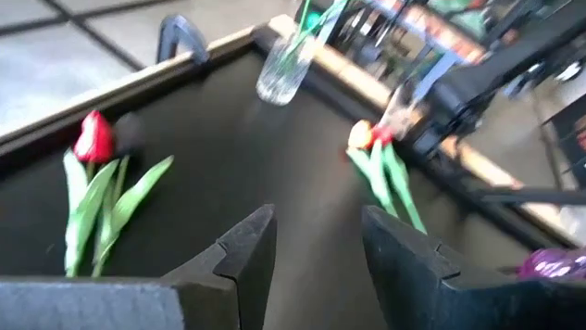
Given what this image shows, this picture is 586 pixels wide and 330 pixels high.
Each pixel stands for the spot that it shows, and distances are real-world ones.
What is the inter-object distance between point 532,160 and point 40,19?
4.05m

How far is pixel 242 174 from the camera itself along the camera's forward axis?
0.38 metres

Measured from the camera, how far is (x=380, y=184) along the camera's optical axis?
44.8 centimetres

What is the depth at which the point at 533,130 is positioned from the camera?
11.470 feet

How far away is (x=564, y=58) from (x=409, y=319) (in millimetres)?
1565

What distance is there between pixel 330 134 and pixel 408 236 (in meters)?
0.43

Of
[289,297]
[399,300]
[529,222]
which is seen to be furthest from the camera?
[529,222]

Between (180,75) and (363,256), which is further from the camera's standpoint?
(180,75)

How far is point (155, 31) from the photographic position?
1934mm

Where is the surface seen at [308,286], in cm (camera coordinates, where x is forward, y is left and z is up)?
(31.9, -1.7, -13.1)

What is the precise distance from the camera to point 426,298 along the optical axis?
0.06 metres

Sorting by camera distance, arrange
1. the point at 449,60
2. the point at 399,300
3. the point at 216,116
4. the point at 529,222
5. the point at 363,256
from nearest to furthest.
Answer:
the point at 399,300, the point at 363,256, the point at 216,116, the point at 529,222, the point at 449,60

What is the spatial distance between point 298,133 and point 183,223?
231mm

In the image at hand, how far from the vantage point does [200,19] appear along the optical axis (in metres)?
2.24

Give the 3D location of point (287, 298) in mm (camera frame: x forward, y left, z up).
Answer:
(302, 6, -136)

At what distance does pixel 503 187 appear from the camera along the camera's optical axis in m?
0.52

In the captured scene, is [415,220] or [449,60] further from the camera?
[449,60]

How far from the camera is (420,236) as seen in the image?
78 mm

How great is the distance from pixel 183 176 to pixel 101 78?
1496 millimetres

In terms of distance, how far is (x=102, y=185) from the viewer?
0.918ft

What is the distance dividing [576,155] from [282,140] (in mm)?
3760

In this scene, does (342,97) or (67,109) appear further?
(342,97)

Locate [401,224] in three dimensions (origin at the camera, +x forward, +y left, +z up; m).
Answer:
(0.086, -0.031, -0.017)
